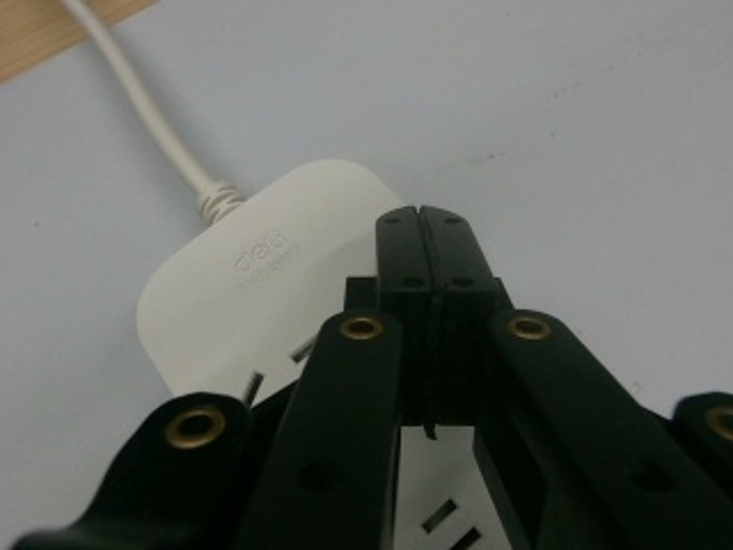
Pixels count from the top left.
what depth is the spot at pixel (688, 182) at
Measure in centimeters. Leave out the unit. 14.7
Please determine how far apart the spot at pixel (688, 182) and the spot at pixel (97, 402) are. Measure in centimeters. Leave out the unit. 18.5
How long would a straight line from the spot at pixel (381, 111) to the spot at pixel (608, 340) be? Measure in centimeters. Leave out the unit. 10.2
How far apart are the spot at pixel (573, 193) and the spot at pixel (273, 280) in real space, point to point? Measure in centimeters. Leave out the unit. 9.6
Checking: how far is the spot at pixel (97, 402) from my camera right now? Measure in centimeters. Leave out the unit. 14.1
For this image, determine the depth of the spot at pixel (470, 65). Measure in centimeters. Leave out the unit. 17.4
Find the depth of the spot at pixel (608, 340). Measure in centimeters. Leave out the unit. 13.2
